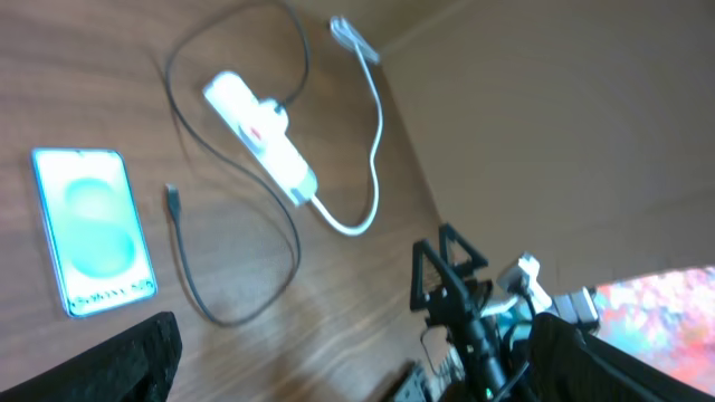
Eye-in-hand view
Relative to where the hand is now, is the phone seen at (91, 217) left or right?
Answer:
Left.
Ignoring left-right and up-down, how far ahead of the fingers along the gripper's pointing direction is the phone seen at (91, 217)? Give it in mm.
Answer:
207 millimetres.
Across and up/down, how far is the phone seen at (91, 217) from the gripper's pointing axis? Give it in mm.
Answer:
235 millimetres left and 79 millimetres down.
